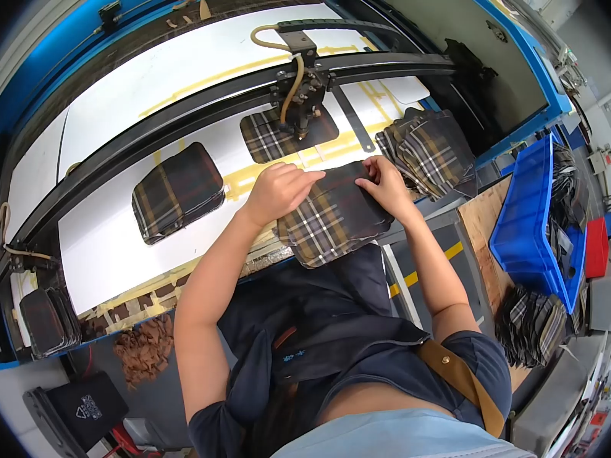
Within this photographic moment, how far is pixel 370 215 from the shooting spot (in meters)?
0.448

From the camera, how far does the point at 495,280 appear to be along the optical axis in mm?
488

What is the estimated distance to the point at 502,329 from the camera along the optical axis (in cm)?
42.4

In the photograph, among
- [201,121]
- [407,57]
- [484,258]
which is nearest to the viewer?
[201,121]

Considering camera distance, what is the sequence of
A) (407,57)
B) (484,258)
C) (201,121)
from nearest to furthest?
(201,121) → (407,57) → (484,258)

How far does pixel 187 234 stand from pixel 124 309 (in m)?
0.224

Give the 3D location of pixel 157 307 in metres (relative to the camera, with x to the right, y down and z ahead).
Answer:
(-0.291, 0.154, 0.374)

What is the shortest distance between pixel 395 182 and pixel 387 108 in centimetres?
26.3

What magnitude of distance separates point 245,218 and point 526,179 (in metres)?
0.849

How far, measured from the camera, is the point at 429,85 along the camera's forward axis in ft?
1.681

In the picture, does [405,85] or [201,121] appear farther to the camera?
[405,85]

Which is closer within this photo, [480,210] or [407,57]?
[407,57]

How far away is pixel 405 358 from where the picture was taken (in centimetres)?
26.0

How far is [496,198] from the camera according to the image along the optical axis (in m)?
0.539

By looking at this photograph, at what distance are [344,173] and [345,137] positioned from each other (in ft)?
0.311

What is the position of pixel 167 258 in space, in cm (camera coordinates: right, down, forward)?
(-26.5, 5.6, 39.4)

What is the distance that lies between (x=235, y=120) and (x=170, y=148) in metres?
0.158

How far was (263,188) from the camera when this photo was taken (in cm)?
36.3

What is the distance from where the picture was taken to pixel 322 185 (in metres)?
0.444

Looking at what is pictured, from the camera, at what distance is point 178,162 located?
0.412 m

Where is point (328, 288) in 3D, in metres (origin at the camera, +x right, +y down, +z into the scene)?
(0.060, 0.156, 0.602)

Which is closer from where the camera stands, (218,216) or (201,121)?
(201,121)

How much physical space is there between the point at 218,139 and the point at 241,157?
7.3 cm
